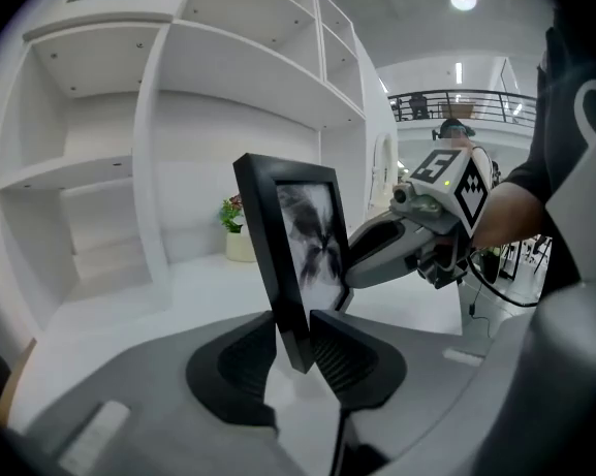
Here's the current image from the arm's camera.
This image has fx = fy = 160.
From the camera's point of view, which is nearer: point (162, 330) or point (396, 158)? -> Point (162, 330).
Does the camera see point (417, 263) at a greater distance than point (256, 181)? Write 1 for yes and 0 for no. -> 1
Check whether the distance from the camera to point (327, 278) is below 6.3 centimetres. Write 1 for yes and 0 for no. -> 0
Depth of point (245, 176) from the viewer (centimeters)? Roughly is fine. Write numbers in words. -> Eight centimetres.
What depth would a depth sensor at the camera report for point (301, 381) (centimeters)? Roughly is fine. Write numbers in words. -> Thirteen centimetres.
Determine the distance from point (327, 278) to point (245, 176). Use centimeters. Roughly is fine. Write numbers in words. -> Ten centimetres.
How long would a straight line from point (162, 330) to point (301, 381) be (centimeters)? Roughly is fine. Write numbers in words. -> Twenty centimetres.
